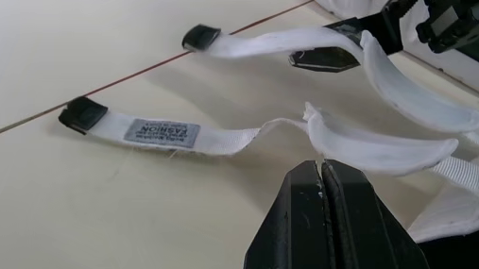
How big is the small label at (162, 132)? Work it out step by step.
Physical span ≈ 3.5 cm
Edges: (128, 129), (195, 136)
Span in the image = √((195 − 128)² + (136 − 129)²) = 67 px
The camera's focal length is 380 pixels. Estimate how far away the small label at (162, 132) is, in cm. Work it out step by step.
Depth = focal length × physical span / span in the image = 380 × 3.5 / 67 = 19.9 cm
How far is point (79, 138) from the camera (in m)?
0.195
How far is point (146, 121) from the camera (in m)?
0.203
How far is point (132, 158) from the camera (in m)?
0.192
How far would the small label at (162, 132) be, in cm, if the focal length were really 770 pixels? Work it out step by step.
Depth = focal length × physical span / span in the image = 770 × 3.5 / 67 = 40.2 cm
